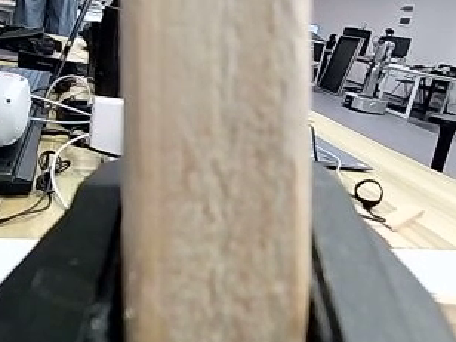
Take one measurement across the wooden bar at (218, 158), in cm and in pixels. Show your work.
Actual span: about 2.3 cm
Endpoints: (128, 158), (305, 158)
Span in pixels = 305 - 128 = 177 px
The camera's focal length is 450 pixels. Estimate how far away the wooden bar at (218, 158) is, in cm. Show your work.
Depth = focal length * actual span / span in pixels = 450 * 2.3 / 177 = 5.8 cm
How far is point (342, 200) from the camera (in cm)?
7.3
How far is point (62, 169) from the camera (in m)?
0.609
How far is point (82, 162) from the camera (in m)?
0.654
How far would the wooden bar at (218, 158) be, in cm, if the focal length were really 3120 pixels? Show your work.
Depth = focal length * actual span / span in pixels = 3120 * 2.3 / 177 = 40.5 cm
